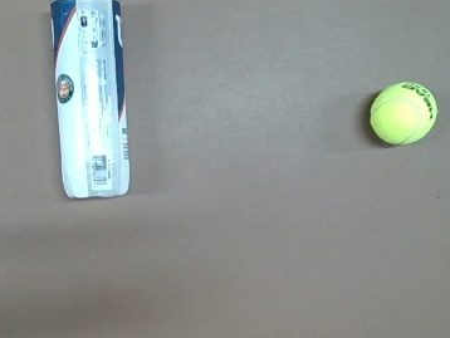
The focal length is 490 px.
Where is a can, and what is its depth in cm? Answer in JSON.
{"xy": [87, 13], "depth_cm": 48.3}
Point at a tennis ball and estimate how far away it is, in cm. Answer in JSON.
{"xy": [405, 107], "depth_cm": 50.8}
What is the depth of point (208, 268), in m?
0.60
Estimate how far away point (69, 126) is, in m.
0.51
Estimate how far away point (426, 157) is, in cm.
57.4
